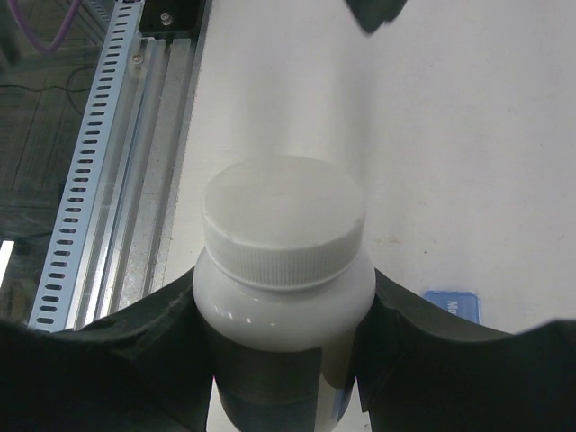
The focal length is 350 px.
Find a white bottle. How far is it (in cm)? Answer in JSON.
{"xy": [284, 283], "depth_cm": 7.6}
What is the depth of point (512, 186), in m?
0.298
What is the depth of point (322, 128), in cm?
33.6
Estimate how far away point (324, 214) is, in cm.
7.8
